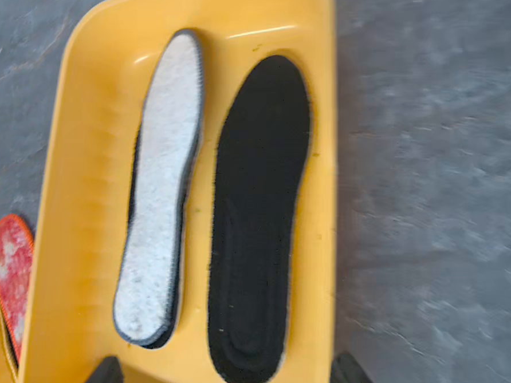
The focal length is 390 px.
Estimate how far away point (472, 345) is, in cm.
23.2
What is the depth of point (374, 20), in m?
0.295
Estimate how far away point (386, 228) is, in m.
0.265
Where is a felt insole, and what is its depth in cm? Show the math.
Pixel: (266, 129)
Edge pixels: (213, 215), (292, 225)
Span in pixels = sqrt((292 - 213)^2 + (225 - 215)^2) = 80 px
Actual span: about 6.4 cm
Depth = focal length * actual span / span in pixels = 390 * 6.4 / 80 = 31.2 cm
